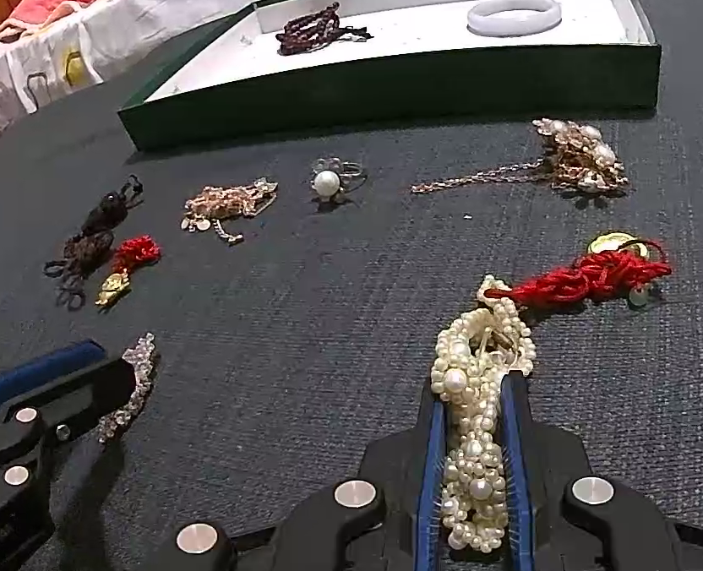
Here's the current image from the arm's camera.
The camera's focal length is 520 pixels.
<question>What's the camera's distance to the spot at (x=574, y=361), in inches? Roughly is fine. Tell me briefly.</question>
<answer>The camera is separated from the spot at (x=574, y=361) by 5 inches.</answer>
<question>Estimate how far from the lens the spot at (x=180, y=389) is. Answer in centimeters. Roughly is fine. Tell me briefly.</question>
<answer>Relative to the camera, the spot at (x=180, y=389) sits at a depth of 17 centimeters.</answer>
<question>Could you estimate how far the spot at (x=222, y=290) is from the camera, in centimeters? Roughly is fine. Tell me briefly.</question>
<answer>Seen from the camera, the spot at (x=222, y=290) lies at a depth of 20 centimeters.</answer>
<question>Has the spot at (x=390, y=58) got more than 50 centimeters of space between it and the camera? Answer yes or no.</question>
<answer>No.</answer>
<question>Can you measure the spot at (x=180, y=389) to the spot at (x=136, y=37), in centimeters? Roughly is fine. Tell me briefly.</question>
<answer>The spot at (x=180, y=389) and the spot at (x=136, y=37) are 82 centimeters apart.</answer>
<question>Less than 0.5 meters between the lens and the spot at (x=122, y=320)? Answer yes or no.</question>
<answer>Yes.</answer>
